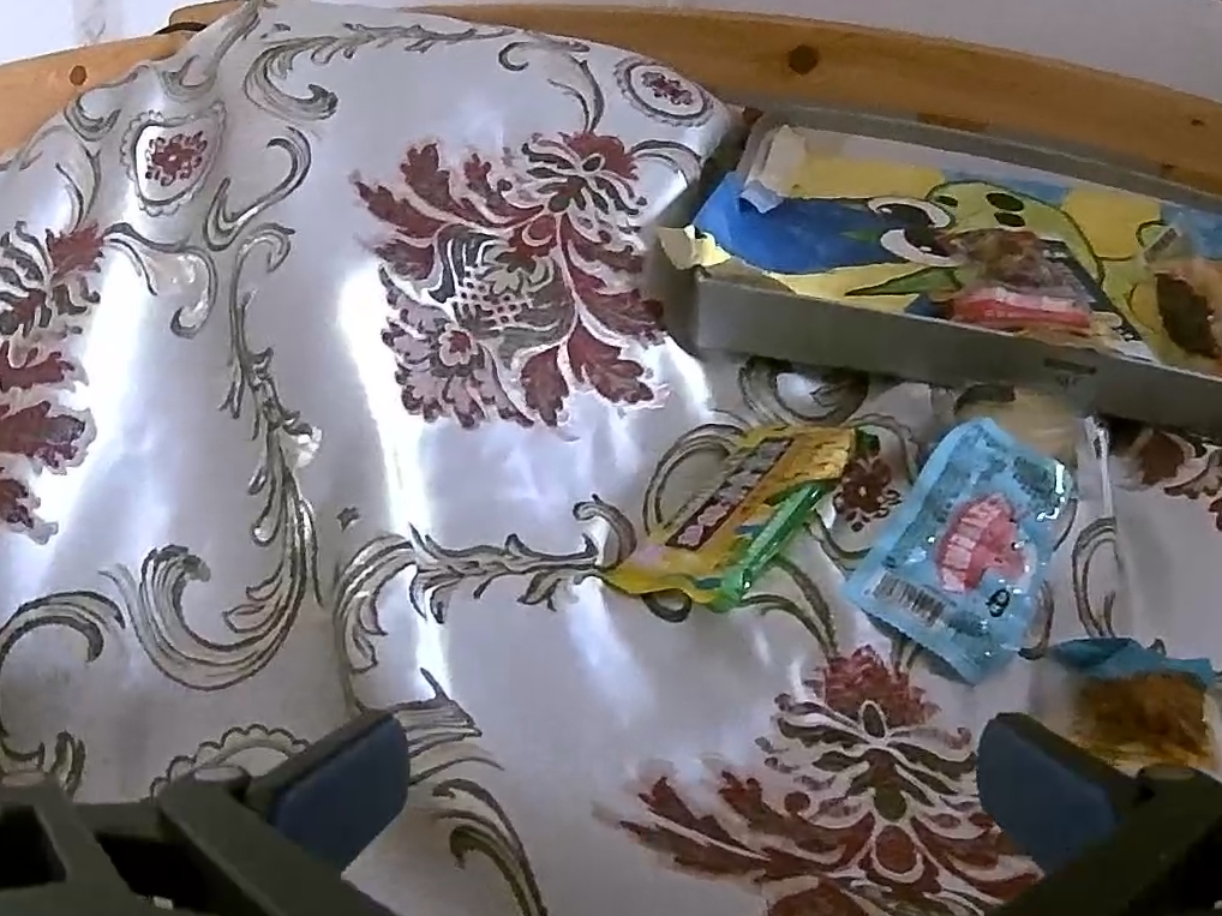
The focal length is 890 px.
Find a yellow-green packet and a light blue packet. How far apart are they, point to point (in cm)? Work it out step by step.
Yellow-green packet: pixel (777, 470), depth ≈ 34.3 cm
Light blue packet: pixel (950, 573), depth ≈ 30.5 cm
Difference in the image plane ≈ 6.9 cm
Depth difference = 34.3 - 30.5 = 3.8 cm
Total distance = √(difference in the image plane² + depth difference²) = √(6.9² + 3.8²) = 7.9 cm
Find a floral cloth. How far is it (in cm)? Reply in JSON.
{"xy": [276, 400], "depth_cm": 28.7}
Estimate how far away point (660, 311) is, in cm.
40.3
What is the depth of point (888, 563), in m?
0.31
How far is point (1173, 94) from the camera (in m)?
0.51
